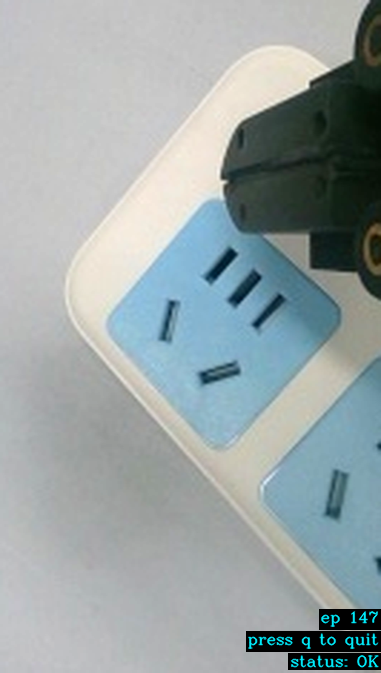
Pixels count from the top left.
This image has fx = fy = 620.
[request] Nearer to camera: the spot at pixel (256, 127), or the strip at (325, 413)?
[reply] the spot at pixel (256, 127)
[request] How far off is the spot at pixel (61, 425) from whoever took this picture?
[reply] 16.3 cm
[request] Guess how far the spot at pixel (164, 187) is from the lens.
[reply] 11.8 cm
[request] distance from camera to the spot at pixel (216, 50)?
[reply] 14.5 cm
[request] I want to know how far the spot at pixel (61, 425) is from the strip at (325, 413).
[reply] 7.9 cm
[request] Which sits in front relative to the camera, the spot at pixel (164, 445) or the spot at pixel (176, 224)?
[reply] the spot at pixel (176, 224)
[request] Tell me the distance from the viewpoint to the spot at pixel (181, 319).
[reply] 11.7 cm
